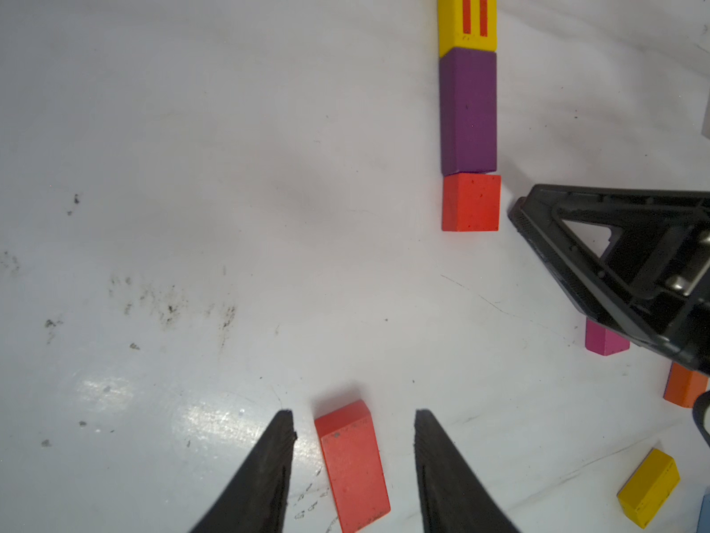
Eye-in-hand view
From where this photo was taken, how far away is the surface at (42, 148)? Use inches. 4.5 in
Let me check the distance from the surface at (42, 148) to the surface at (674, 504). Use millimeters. 555 mm
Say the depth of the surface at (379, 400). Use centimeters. 17.8 cm
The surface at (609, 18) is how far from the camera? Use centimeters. 20.1 cm
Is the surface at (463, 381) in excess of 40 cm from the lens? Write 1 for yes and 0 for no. 0
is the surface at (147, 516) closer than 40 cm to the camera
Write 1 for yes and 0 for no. 1
